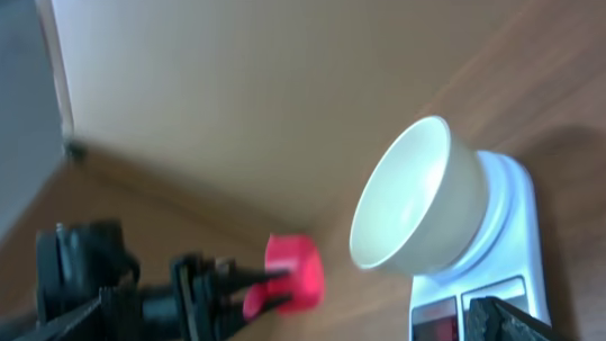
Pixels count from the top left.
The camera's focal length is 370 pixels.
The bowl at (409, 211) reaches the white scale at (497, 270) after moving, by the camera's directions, 36mm to the right, 38mm down and 131mm back.
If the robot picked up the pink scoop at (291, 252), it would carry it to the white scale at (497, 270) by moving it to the right in the frame.
